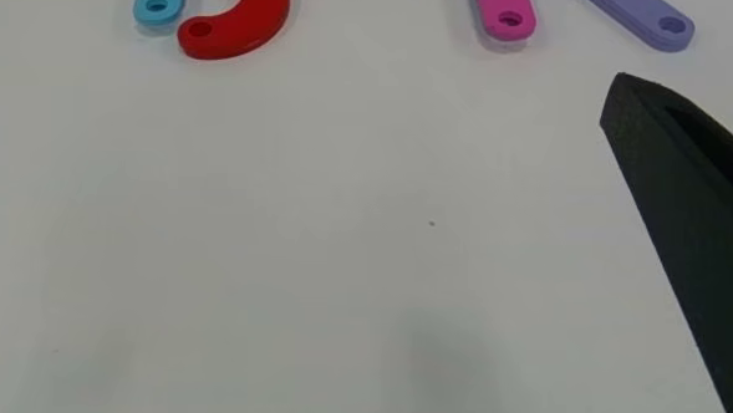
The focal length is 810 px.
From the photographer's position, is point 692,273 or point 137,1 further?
point 137,1

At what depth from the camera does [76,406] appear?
0.738 ft

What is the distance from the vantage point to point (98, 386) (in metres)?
0.229

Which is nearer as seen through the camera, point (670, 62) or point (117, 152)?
point (117, 152)

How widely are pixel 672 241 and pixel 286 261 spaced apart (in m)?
0.158

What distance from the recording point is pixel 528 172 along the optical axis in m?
0.283

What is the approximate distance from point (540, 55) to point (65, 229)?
7.41 inches

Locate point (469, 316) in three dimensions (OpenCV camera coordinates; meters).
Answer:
(0.029, 0.032, 0.250)

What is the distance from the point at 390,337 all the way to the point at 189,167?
92 millimetres

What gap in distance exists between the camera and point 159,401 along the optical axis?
227 millimetres

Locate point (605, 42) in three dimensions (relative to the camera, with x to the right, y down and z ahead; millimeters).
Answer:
(91, -64, 323)

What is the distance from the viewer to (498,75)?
31.0 centimetres

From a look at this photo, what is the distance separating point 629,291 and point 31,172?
0.658 ft

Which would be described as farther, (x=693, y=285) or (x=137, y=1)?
(x=137, y=1)

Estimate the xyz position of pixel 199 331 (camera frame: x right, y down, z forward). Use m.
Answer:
(-0.051, 0.038, 0.241)

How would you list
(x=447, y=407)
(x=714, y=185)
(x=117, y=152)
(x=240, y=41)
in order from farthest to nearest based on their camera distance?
(x=240, y=41)
(x=117, y=152)
(x=447, y=407)
(x=714, y=185)

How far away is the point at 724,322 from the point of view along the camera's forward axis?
4.03 inches

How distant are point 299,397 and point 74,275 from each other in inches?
3.25

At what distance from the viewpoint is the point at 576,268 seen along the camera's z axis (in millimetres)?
261

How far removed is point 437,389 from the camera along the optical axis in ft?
0.771

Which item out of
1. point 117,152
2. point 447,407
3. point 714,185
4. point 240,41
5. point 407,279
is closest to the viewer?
point 714,185

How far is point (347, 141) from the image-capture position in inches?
11.33

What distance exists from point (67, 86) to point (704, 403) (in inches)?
9.32
